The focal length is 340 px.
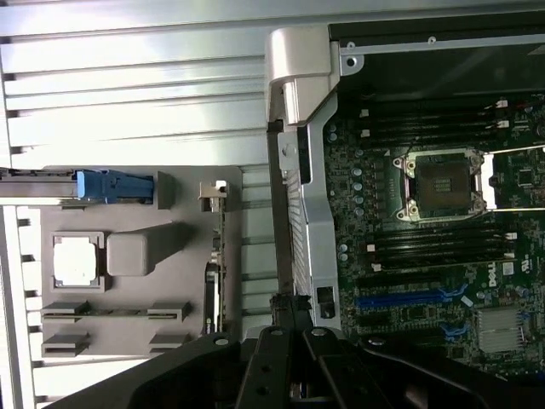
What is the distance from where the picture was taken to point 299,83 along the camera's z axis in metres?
0.203

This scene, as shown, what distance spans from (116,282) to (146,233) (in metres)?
0.171

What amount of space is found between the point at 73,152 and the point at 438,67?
1.208 ft

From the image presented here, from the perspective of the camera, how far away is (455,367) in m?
0.088

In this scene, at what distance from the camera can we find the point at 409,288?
0.355 m

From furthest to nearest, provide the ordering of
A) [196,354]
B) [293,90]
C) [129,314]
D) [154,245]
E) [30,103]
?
[30,103], [129,314], [154,245], [293,90], [196,354]

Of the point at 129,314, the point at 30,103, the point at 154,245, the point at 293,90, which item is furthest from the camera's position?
the point at 30,103

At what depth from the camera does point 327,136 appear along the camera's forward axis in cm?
34.8

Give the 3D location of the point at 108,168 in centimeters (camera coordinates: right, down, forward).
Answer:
(-17.7, -4.4, 36.2)

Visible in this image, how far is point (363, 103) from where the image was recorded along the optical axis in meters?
0.343

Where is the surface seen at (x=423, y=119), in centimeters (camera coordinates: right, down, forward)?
(15.9, -9.3, 34.8)

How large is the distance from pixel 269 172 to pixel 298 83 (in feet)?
0.557

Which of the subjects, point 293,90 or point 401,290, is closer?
point 293,90

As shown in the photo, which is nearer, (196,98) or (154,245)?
(154,245)

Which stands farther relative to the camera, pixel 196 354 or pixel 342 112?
pixel 342 112

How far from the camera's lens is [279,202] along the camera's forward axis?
1.152 ft

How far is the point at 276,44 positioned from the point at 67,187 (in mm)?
159

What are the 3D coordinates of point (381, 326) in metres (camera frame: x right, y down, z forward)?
(0.118, 0.126, 0.356)

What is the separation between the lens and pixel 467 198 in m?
0.351

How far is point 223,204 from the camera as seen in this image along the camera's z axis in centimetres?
29.4

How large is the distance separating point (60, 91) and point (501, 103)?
1.530 feet

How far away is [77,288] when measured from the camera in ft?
1.151

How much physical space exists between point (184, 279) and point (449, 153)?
313mm
